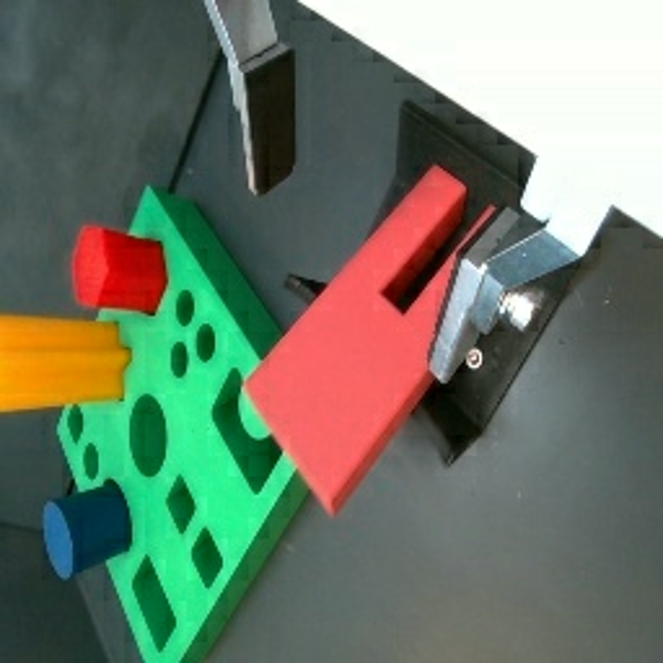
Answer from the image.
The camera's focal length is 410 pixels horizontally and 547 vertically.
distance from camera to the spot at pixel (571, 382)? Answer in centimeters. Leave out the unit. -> 22.8
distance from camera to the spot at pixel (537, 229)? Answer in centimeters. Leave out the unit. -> 10.0
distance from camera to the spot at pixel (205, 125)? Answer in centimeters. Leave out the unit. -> 38.6
